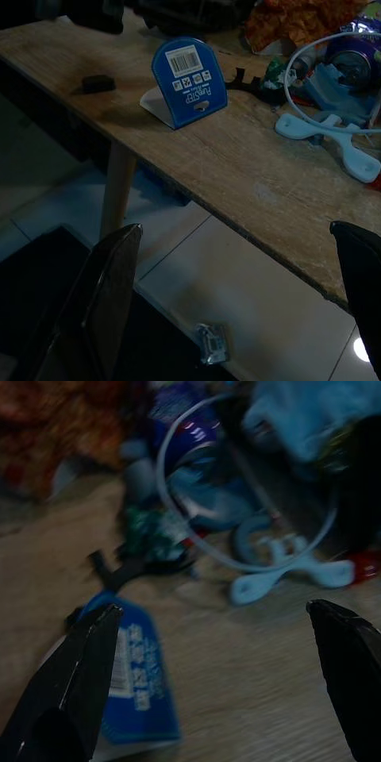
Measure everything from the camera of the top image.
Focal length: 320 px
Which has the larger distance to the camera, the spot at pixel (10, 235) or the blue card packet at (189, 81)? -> the spot at pixel (10, 235)
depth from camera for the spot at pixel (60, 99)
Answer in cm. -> ~34.5 cm
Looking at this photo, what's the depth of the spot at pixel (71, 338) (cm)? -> ~6.6 cm
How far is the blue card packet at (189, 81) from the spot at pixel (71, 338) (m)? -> ~0.278 m
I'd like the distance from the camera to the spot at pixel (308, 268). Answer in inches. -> ~9.1 in
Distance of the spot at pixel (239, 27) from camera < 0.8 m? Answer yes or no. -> yes
